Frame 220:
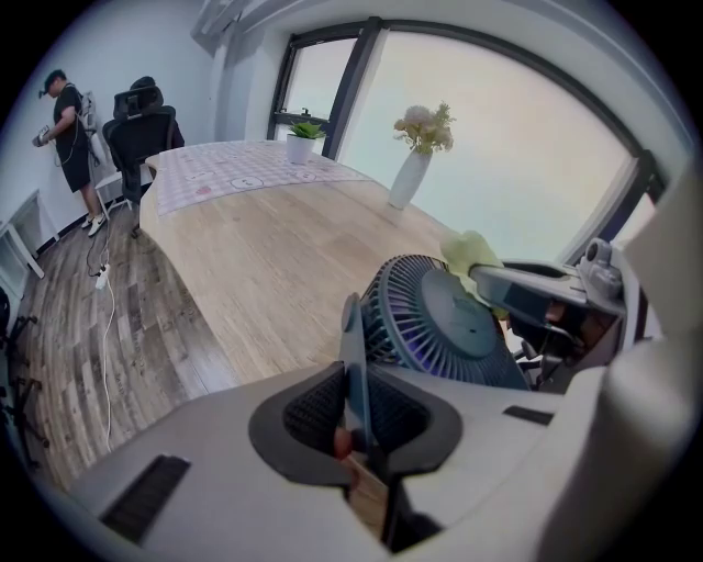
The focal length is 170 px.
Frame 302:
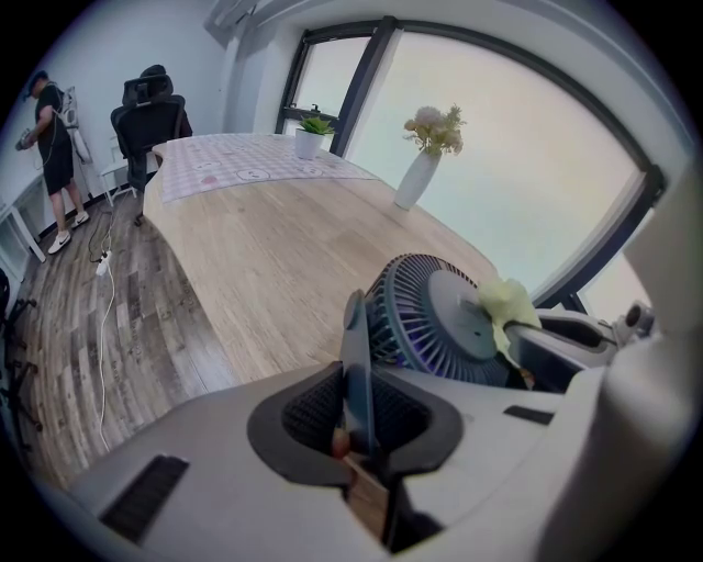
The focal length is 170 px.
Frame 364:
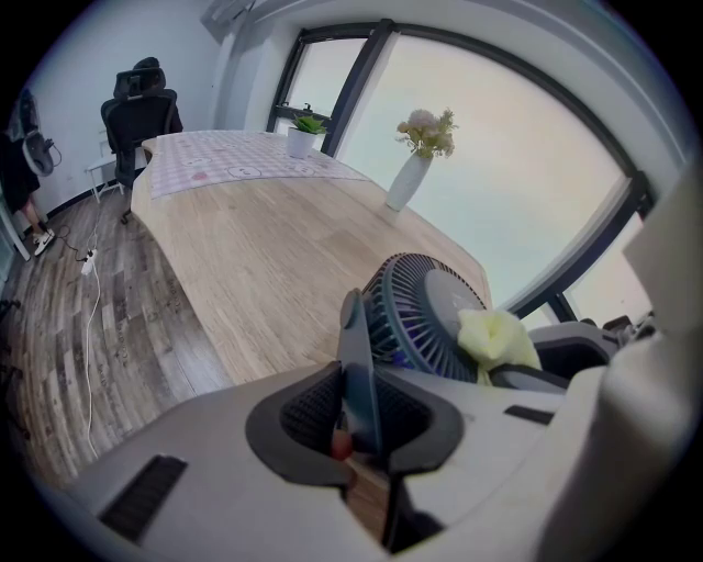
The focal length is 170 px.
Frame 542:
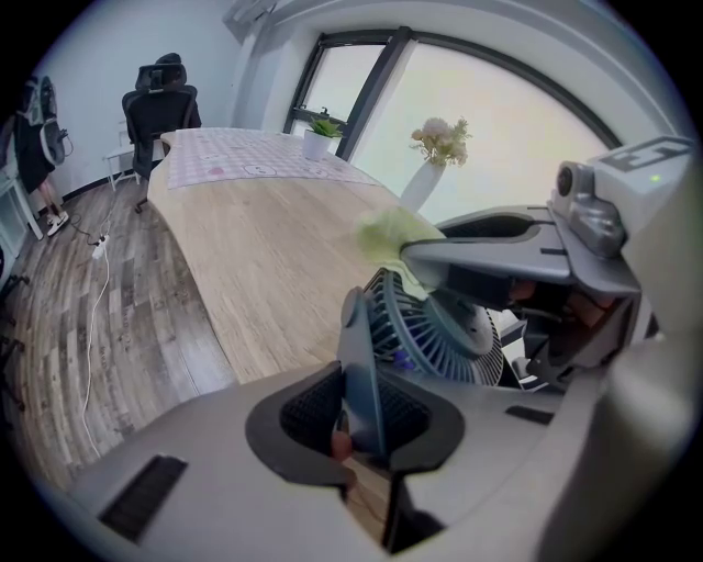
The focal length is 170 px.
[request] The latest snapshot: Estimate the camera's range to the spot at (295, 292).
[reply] 6.8 inches
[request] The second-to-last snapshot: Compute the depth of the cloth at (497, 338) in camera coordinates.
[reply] 2.7 inches
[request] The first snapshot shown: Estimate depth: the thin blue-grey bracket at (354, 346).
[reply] 4.3 inches
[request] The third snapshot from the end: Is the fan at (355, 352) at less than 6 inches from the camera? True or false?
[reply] True
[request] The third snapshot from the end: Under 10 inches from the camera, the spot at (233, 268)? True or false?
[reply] True
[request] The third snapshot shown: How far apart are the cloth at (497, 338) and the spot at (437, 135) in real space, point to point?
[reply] 19.3 inches
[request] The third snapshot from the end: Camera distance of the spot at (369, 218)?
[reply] 14.0 inches
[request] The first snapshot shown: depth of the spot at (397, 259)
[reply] 5.6 inches
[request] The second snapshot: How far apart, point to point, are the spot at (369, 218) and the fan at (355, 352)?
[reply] 12.4 inches
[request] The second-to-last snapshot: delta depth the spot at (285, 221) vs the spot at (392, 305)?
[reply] 5.2 inches
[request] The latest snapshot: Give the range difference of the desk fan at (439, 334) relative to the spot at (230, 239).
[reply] -2.9 inches
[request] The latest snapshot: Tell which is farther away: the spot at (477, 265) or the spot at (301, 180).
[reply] The spot at (301, 180)
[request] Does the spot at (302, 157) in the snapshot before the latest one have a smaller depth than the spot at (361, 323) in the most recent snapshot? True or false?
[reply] False
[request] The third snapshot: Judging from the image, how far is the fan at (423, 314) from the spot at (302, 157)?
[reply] 26.4 inches
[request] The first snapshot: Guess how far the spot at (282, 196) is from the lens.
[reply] 12.8 inches
